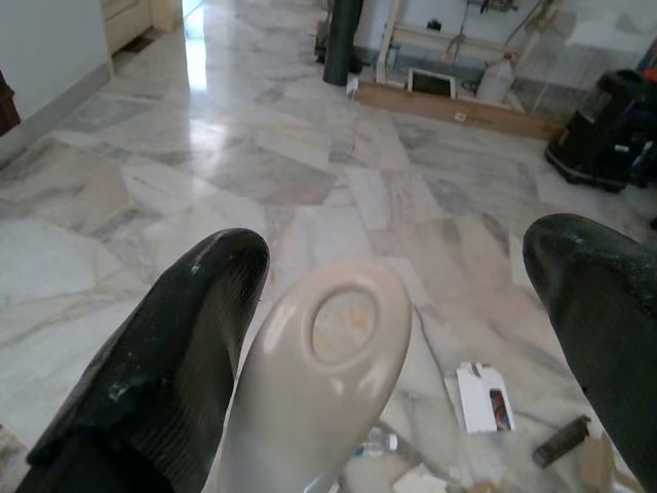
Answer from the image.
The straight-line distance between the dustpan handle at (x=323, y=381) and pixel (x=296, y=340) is 0.009 meters.
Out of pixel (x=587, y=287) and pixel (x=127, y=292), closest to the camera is pixel (x=587, y=287).
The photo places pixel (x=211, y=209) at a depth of 1.306 meters.
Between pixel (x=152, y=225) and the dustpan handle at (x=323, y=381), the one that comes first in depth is the dustpan handle at (x=323, y=381).
